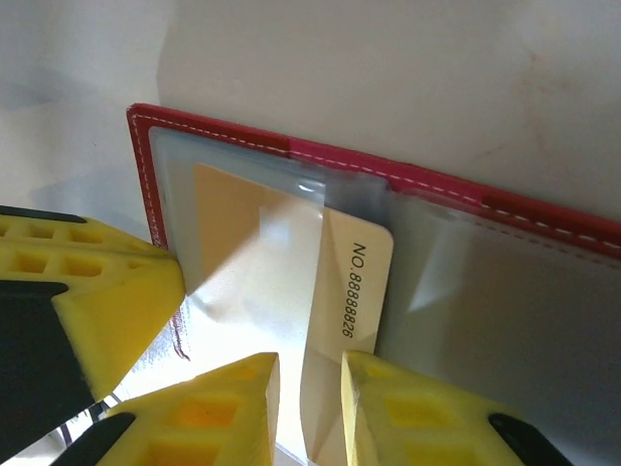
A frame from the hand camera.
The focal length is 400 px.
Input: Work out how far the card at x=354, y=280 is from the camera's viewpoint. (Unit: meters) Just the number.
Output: 0.085
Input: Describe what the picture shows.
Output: Yellow and black gripper fingers are near an open red-edged holder with clear pockets, with a gold-beige card partly tucked into one of them.
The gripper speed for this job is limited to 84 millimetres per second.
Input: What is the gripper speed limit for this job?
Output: 84 millimetres per second
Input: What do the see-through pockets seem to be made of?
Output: They seem to be made of clear, flexible plastic.
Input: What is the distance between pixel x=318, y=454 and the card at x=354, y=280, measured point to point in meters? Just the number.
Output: 0.067
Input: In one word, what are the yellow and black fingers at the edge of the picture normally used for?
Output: Gripping
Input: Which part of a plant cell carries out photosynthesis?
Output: The chloroplast
